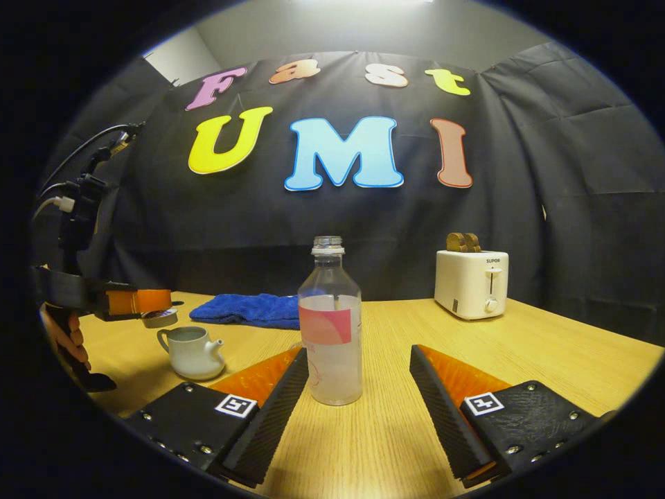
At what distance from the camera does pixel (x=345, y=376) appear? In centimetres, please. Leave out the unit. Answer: 17.1
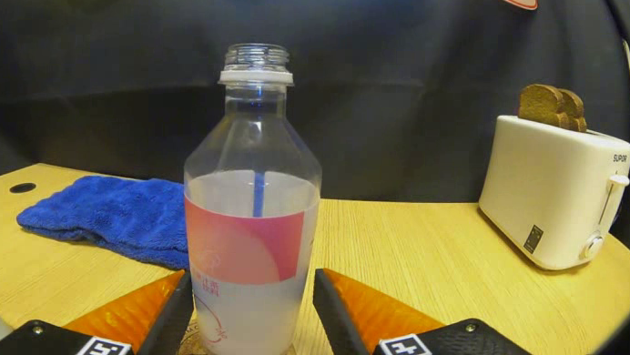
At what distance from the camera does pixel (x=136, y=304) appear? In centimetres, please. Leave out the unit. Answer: 9.8
